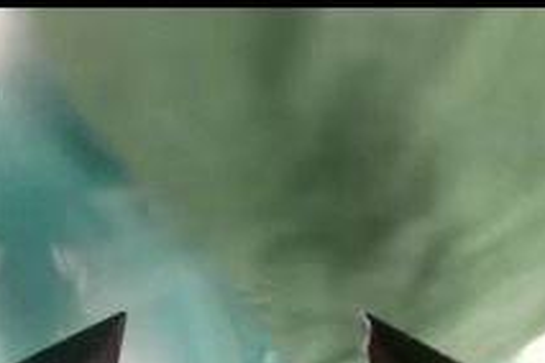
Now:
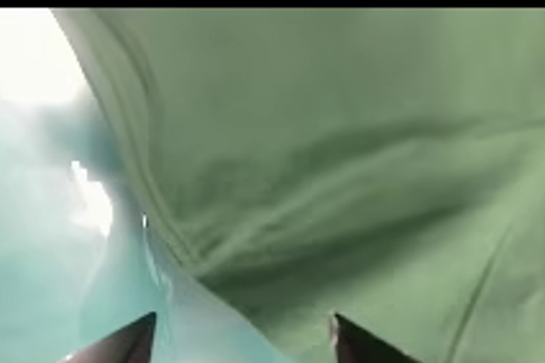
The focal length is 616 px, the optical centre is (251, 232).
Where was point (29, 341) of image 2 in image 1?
out of view
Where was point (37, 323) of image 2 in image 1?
out of view
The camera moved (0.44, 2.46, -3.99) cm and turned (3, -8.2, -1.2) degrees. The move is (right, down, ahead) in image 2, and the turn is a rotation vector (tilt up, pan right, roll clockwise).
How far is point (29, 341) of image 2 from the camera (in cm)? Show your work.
In image 1: out of view, so can't triangulate
Depth by eye ≈ 27.2 cm
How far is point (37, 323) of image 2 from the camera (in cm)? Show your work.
In image 1: out of view, so can't triangulate
Depth by eye ≈ 26.9 cm
